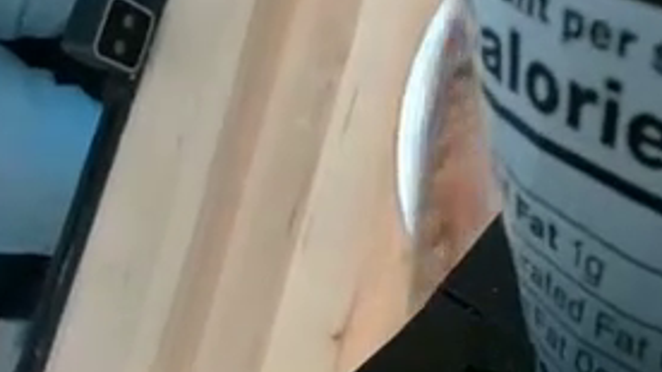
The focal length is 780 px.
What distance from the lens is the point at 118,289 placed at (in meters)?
0.56

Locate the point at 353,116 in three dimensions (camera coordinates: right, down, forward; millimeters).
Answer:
(16, -46, 516)

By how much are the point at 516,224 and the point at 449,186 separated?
16.50 inches

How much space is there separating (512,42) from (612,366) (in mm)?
29

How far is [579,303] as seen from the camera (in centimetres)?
6.5

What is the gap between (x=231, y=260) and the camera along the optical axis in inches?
20.96

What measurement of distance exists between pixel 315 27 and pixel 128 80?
0.13m

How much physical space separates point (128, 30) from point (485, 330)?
508mm

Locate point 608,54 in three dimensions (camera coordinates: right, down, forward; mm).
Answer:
(19, -9, 51)

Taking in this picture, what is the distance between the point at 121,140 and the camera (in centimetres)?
57.0

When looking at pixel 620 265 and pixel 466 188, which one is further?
pixel 466 188

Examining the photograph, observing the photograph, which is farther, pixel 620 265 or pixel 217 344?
pixel 217 344

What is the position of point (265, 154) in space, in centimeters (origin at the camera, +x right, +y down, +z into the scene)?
(-4.0, -2.1, 53.3)

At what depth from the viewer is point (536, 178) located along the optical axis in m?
0.06

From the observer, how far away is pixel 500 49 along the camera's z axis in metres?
0.06

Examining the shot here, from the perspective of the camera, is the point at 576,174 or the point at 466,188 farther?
the point at 466,188

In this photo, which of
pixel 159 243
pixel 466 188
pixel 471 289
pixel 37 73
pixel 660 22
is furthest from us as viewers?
pixel 37 73

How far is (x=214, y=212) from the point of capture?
54.0cm

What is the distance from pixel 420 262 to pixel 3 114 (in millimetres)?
504

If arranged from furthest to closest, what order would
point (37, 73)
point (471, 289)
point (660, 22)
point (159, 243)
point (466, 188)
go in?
point (37, 73), point (159, 243), point (466, 188), point (471, 289), point (660, 22)

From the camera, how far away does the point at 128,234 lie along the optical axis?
0.56 m

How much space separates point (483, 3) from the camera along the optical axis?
60mm

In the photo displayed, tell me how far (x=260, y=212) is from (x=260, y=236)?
0.01 m
